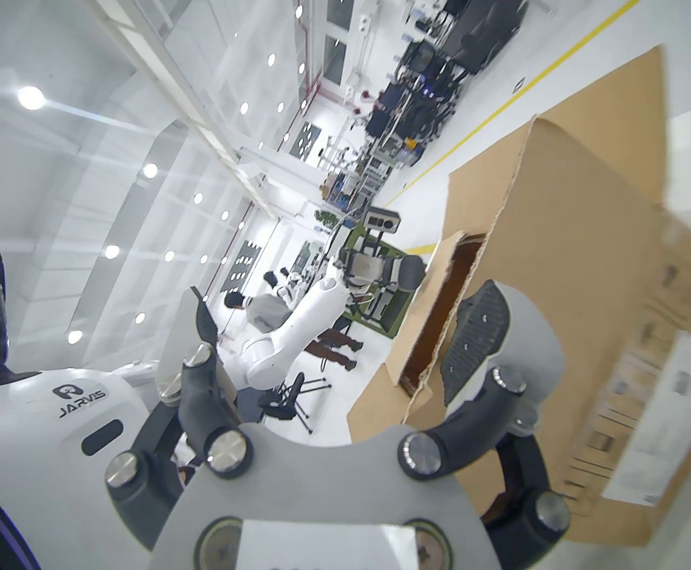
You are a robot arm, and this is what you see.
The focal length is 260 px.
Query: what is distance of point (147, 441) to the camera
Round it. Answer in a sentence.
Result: From where the picture was taken, point (147, 441) is about 3 inches away.
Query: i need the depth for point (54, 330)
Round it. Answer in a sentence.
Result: Measured from the camera, point (54, 330) is 161 inches away.
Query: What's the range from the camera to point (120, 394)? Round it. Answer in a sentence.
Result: The estimated depth of point (120, 394) from the camera is 15 inches.
